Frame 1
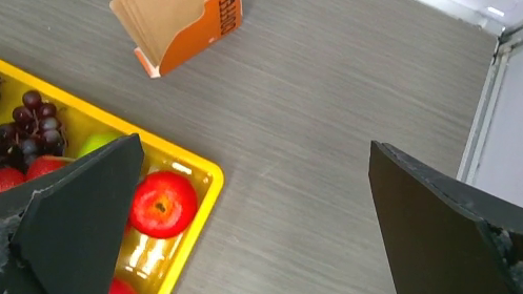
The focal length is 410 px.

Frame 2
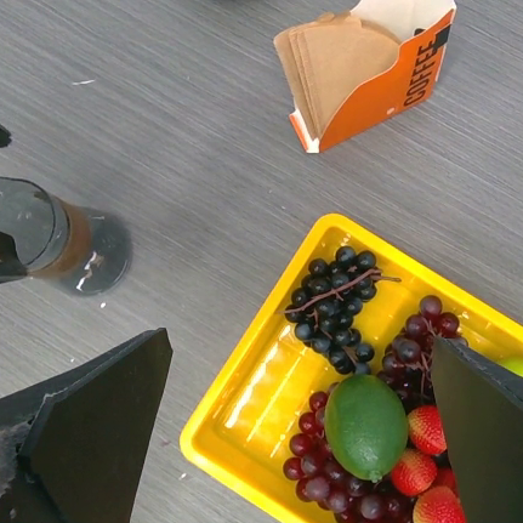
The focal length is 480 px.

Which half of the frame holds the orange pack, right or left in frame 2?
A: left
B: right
B
